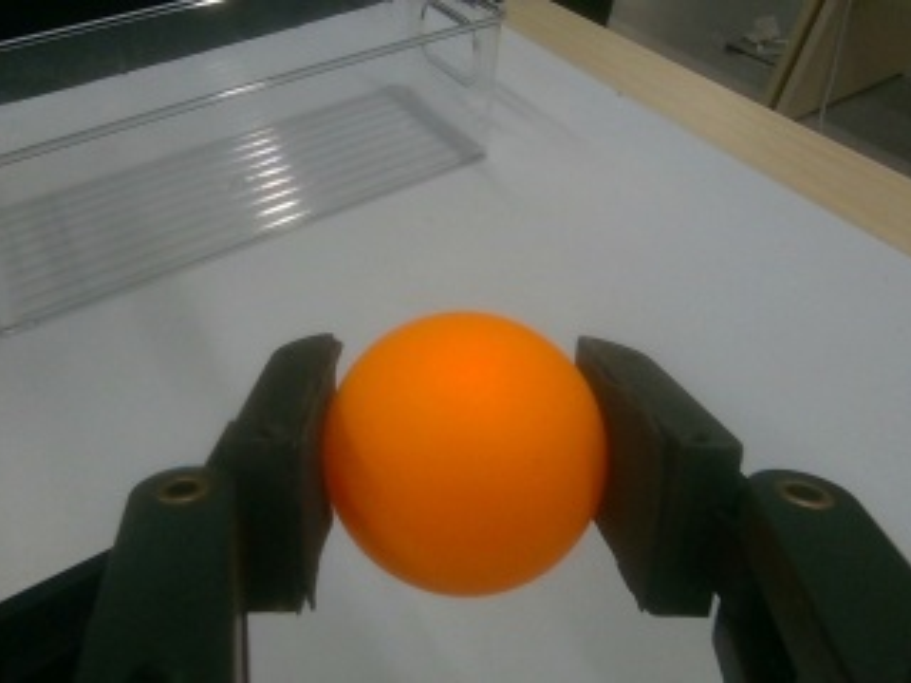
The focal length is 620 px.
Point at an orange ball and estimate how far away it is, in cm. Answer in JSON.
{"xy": [462, 433], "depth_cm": 7.1}
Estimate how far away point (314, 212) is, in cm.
29.9
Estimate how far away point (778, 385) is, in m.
0.232
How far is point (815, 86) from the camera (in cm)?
146.8
